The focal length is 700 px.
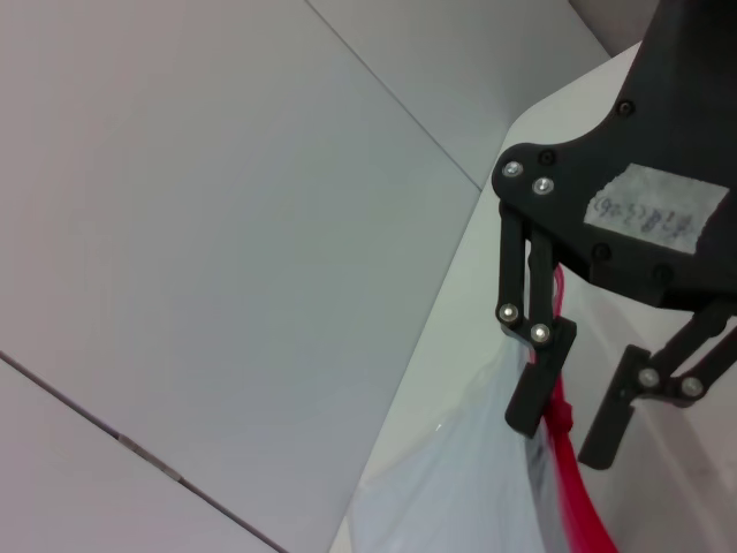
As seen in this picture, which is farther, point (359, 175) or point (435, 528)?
point (359, 175)

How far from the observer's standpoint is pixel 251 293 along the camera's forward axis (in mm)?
518

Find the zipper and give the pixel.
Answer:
(568, 460)

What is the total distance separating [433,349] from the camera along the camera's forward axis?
0.60 meters

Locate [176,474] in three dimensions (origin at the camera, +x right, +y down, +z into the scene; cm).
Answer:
(-11.7, 12.4, 44.9)

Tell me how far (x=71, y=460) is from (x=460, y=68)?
54.5 cm

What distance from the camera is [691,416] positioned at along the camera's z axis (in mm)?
345

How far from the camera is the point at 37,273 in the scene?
16.49 inches

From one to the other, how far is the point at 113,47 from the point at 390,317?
302 millimetres

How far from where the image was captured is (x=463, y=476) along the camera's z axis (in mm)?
449

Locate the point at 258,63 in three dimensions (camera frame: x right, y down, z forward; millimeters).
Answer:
(-82, -174, 568)

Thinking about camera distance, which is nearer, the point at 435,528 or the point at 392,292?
the point at 435,528

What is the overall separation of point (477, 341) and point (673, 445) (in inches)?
8.76

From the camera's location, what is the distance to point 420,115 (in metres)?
0.69

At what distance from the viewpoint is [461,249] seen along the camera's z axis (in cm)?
69.8

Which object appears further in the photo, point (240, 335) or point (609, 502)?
point (240, 335)

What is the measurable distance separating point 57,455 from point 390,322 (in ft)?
0.97

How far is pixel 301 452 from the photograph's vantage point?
20.42 inches
